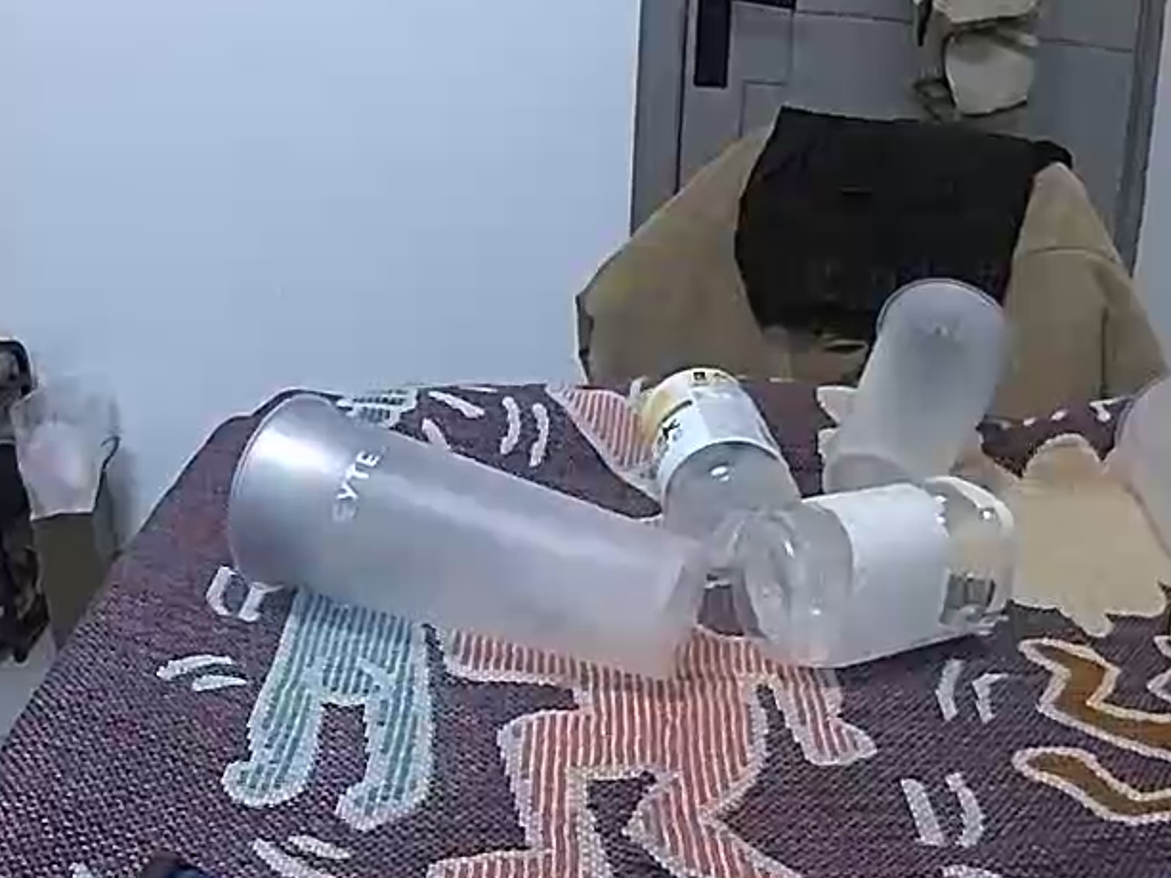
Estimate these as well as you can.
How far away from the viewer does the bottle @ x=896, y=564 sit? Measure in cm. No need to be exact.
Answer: 45 centimetres
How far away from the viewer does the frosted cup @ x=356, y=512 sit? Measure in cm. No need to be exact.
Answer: 46 centimetres
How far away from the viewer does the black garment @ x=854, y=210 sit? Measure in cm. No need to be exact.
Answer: 115 centimetres
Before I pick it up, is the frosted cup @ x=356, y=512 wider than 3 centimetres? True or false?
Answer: True
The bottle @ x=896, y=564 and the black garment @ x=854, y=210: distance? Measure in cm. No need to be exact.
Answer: 78 centimetres
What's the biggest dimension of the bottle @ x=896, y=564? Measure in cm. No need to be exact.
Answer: 12 centimetres
